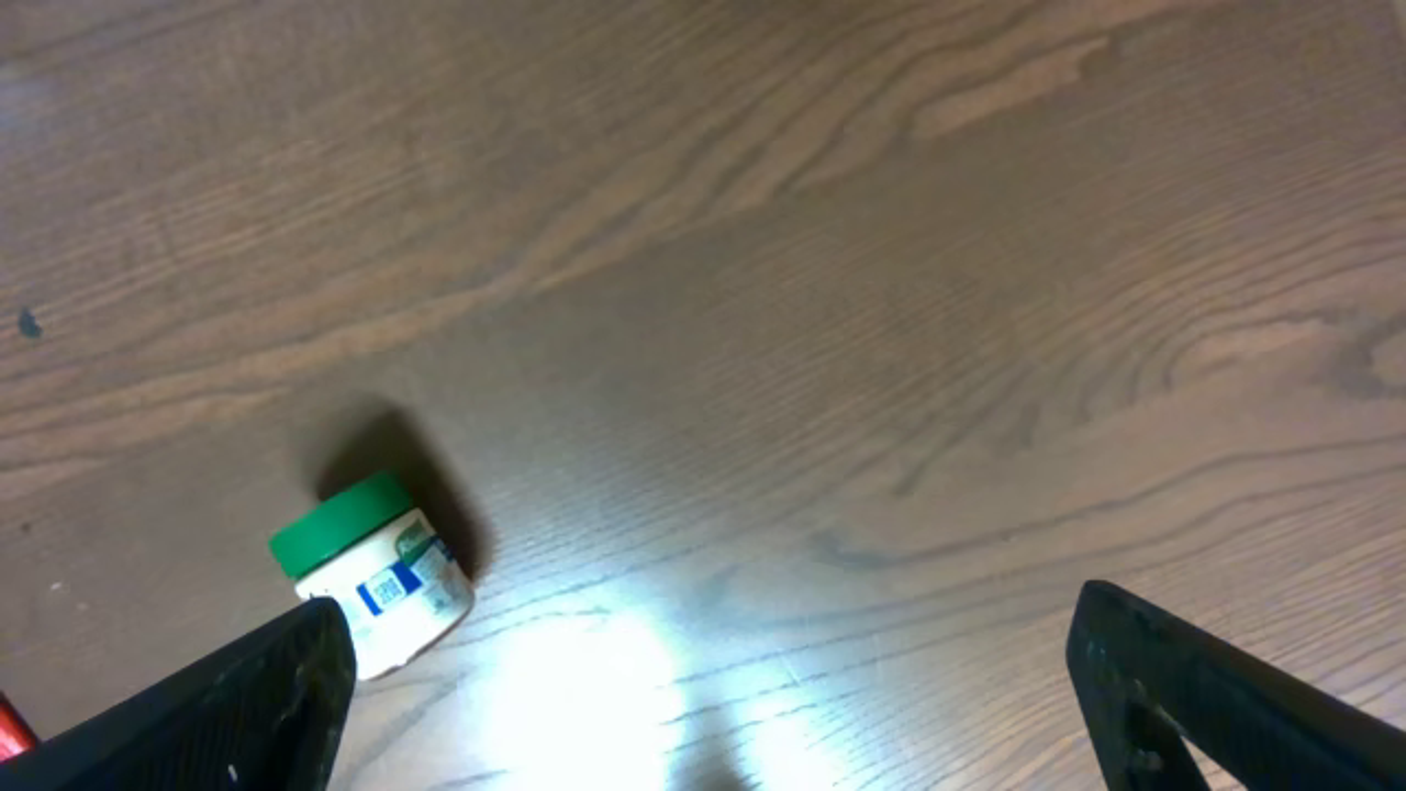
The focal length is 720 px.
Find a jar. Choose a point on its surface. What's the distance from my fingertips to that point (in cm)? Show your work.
Where the fingertips would meet: at (695, 654), depth ≈ 9.5 cm
Jar: at (363, 556), depth ≈ 32.2 cm
Ahead = object depth − fingertip depth = 32.2 − 9.5 = 22.7 cm
Right of the fingertips ≈ -15.1 cm
Down from the fingertips ≈ 4.0 cm
Distance = √(ahead² + right² + down²) = √(22.7² + (-15.1)² + 4.0²) = 27.6 cm
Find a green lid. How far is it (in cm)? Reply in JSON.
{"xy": [304, 546], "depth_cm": 32.5}
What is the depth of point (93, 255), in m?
0.376
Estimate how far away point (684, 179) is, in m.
0.385
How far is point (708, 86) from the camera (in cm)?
38.2
